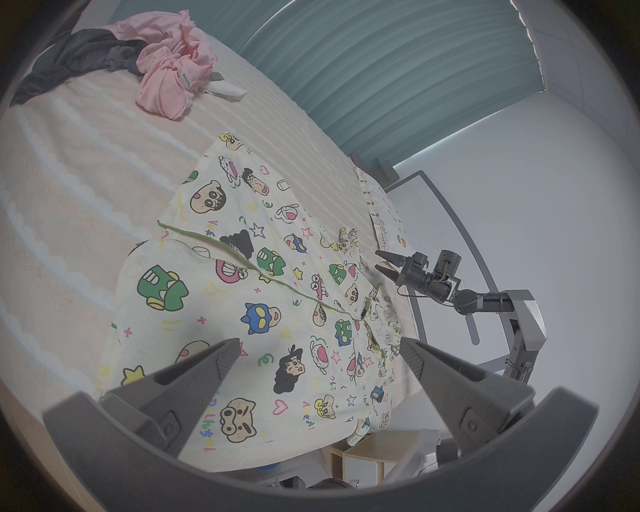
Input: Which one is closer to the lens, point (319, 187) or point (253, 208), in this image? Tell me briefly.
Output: Pretty sure it's point (253, 208).
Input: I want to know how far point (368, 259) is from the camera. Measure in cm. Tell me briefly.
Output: Close to 58.8 centimetres.
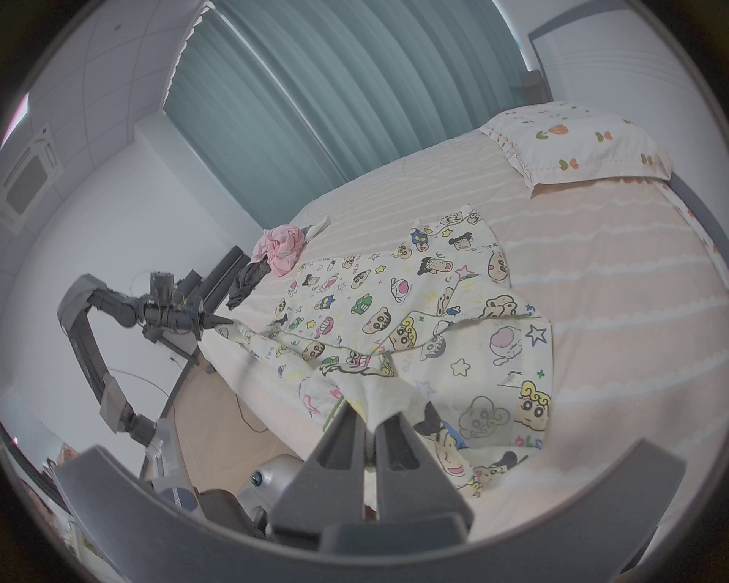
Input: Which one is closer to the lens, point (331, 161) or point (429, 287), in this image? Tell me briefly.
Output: Pretty sure it's point (429, 287).
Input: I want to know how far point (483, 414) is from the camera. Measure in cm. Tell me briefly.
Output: Close to 15.1 centimetres.
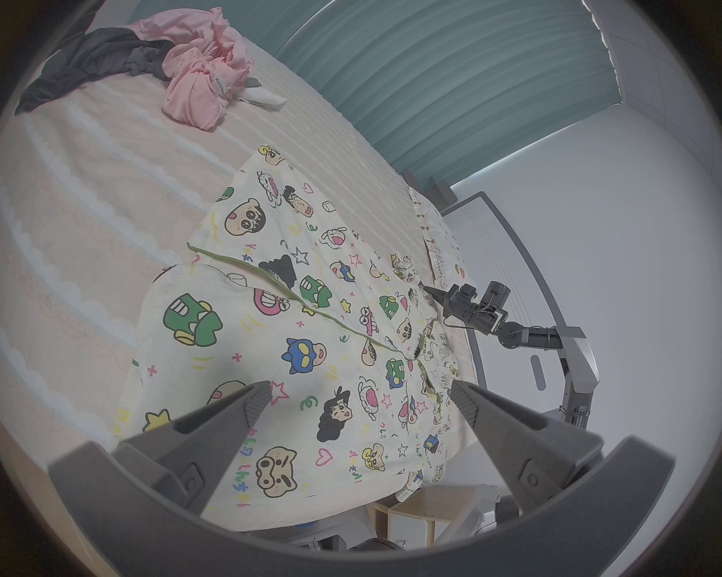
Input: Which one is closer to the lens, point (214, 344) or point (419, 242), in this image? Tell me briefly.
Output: Pretty sure it's point (214, 344).
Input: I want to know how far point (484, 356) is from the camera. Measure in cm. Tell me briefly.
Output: Close to 79.9 centimetres.
